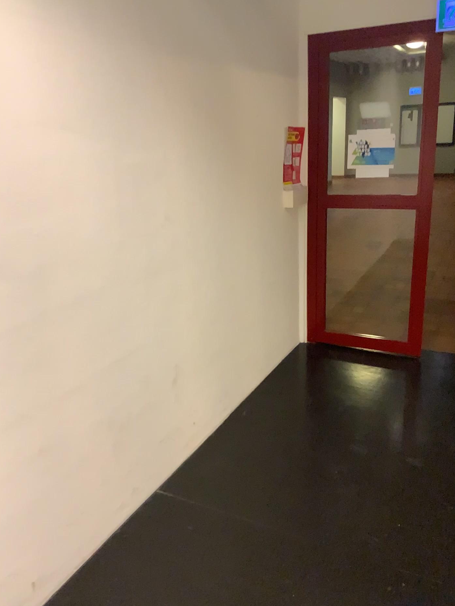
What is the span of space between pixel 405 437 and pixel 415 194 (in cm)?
156

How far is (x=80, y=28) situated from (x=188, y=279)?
1136 mm

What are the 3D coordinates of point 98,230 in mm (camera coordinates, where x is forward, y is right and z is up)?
(1863, -464, 259)

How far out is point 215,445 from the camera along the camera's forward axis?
106 inches

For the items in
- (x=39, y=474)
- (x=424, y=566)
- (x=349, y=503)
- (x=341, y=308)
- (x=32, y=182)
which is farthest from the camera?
(x=341, y=308)

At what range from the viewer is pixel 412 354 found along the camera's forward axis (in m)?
3.56

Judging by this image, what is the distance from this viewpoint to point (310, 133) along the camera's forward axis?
3.45m

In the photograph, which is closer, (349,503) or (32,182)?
(32,182)

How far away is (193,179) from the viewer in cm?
239

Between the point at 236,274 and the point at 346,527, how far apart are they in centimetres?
140

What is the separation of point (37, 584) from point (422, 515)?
149 cm

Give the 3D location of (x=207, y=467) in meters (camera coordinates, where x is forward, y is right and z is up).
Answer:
(2.51, -0.09, -0.79)

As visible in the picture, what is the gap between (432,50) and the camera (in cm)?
303

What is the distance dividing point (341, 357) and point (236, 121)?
1802 mm

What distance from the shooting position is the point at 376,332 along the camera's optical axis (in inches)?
162

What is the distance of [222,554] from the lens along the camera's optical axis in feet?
6.46

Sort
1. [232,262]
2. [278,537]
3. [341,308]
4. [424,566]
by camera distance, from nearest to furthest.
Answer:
[424,566]
[278,537]
[232,262]
[341,308]

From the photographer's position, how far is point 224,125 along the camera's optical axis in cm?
261

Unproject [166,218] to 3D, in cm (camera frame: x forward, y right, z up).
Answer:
(224, -26, 36)

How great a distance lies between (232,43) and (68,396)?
1.88 metres

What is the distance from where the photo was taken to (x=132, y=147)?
1.98 meters

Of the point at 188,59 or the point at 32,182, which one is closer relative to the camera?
the point at 32,182

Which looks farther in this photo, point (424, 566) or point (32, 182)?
point (424, 566)
